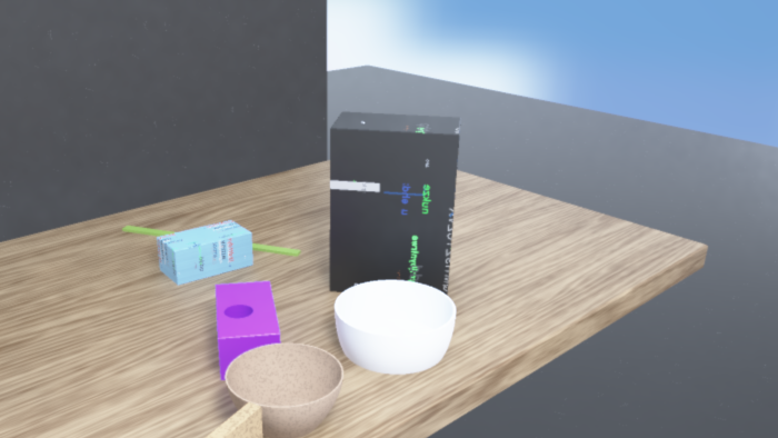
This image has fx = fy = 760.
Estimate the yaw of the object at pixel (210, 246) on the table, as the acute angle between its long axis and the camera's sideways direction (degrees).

39 deg.

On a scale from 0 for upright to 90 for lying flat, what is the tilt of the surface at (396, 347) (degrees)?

3 deg.

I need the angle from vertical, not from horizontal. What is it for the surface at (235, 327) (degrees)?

90 deg.

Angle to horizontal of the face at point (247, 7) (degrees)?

90 deg.

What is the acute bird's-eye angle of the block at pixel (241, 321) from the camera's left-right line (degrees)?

77 deg.

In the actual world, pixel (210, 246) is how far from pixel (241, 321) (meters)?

0.17 meters.

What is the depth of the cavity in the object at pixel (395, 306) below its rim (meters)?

0.04 meters.

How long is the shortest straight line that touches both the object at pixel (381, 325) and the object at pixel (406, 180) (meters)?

0.04 meters.

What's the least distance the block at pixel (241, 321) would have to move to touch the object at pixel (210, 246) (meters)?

0.09 meters.

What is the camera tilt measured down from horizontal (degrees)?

21 deg.

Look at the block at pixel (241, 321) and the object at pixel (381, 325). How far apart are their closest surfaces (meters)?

0.05 meters.

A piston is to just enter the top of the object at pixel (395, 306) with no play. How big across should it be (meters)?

0.10 meters.

